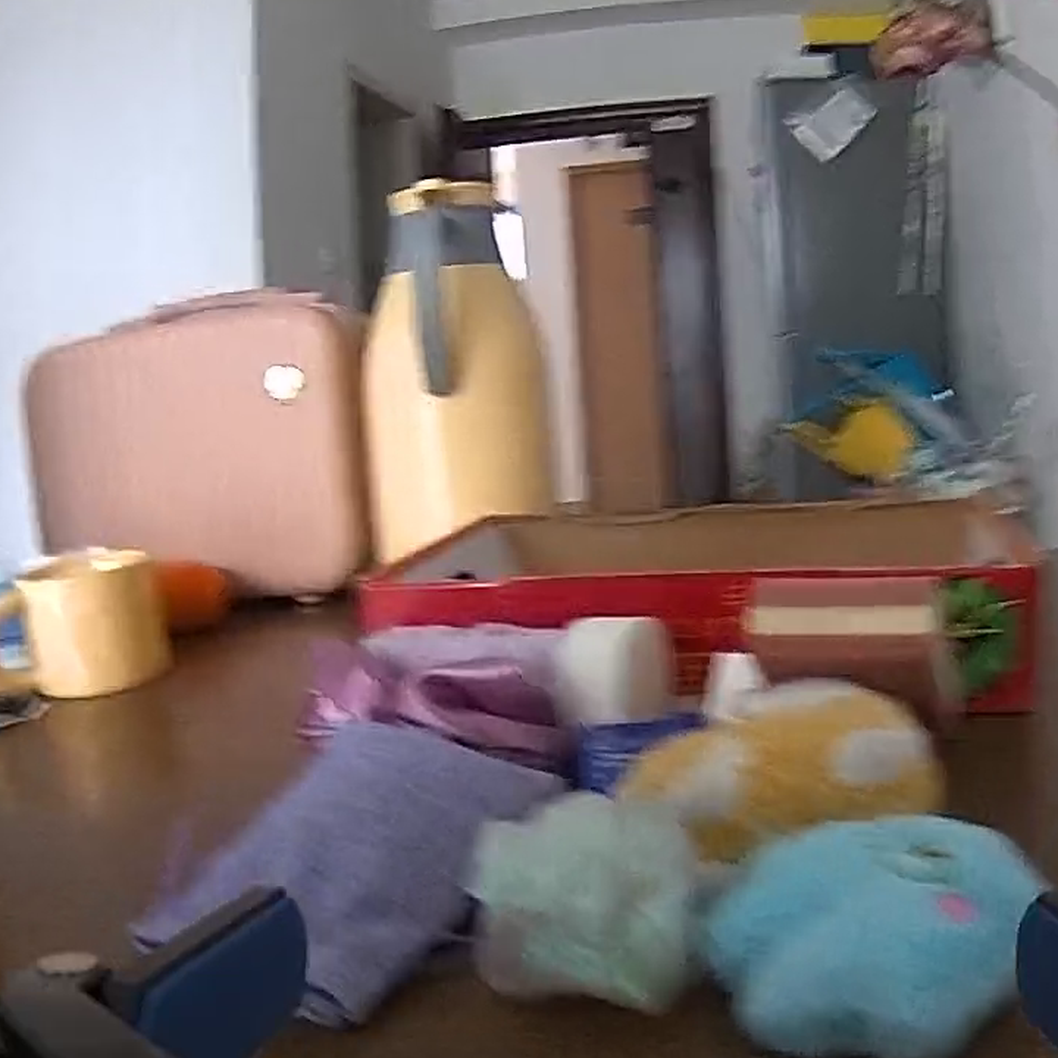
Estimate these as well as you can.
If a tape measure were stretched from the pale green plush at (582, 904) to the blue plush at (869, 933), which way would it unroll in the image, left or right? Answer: right
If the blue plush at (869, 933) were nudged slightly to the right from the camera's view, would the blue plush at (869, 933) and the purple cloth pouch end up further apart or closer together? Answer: further apart
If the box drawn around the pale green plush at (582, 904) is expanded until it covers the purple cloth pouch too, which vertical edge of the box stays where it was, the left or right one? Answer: right
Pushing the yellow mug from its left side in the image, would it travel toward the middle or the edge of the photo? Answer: the middle
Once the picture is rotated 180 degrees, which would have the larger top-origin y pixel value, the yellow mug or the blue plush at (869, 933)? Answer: the yellow mug
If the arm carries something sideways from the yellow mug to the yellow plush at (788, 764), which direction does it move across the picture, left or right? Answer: right
